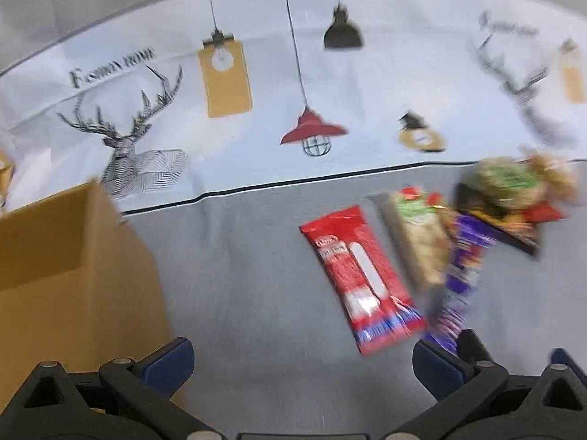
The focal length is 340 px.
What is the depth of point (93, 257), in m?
0.17
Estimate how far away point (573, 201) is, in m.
0.34
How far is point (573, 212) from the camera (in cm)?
33.4
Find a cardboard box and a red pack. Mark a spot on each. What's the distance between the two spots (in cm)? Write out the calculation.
Cardboard box: pixel (56, 279), depth ≈ 26.7 cm
Red pack: pixel (379, 306), depth ≈ 27.8 cm
Difference in the image plane ≈ 30.8 cm
Depth difference = 27.8 - 26.7 = 1.1 cm
Total distance = √(difference in the image plane² + depth difference²) = √(30.8² + 1.1²) = 30.8 cm
